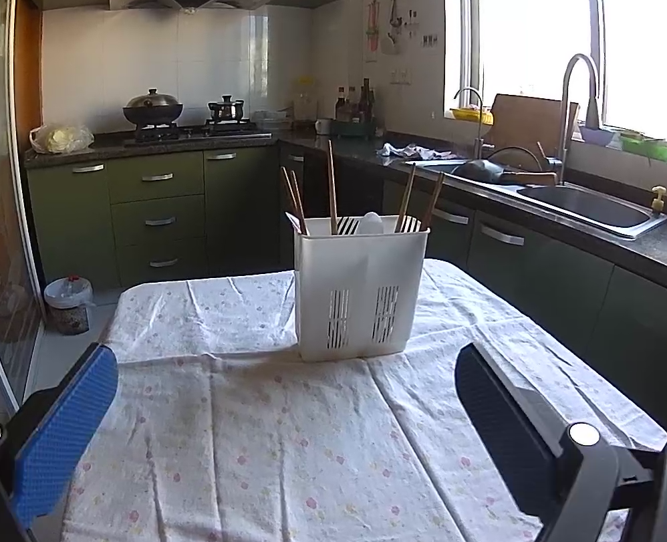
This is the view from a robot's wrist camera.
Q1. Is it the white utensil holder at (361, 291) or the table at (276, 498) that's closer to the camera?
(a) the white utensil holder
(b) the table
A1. (b)

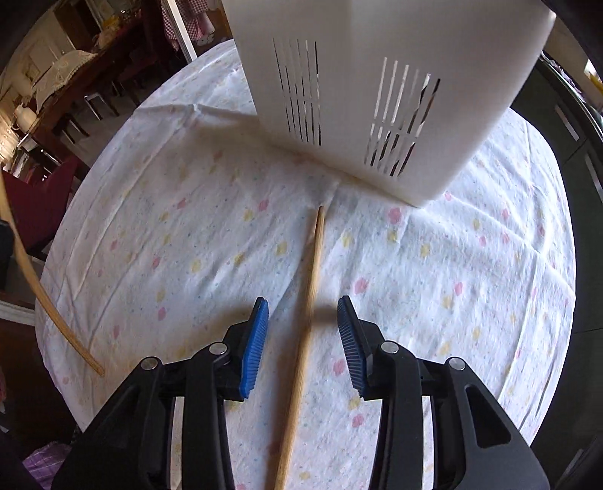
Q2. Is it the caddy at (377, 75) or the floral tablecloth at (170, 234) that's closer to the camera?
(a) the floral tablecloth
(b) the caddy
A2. (b)

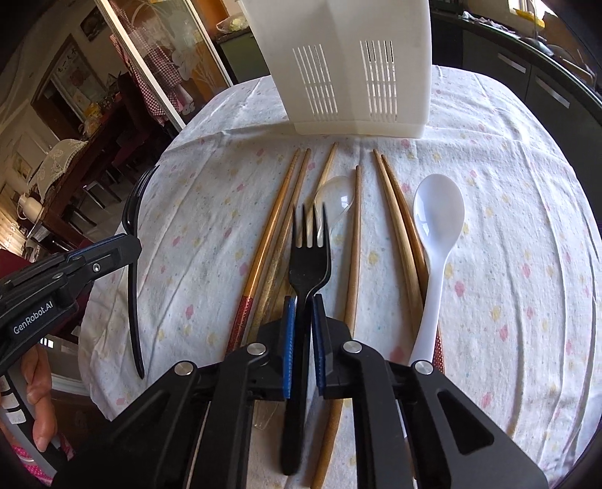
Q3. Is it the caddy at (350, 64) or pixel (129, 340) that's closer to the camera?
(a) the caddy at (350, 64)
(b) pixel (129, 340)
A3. (a)

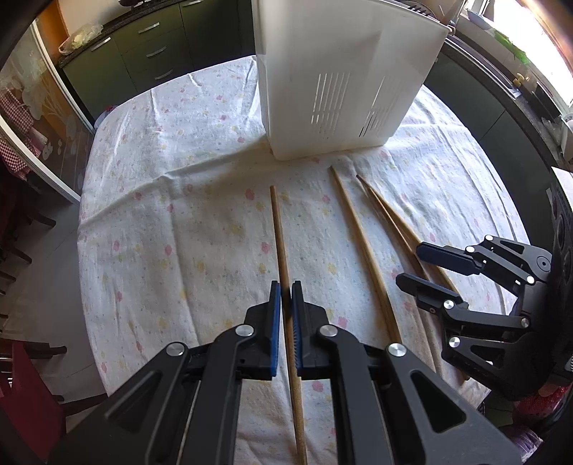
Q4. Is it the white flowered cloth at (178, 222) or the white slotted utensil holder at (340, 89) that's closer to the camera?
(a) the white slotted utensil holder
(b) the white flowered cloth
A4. (a)

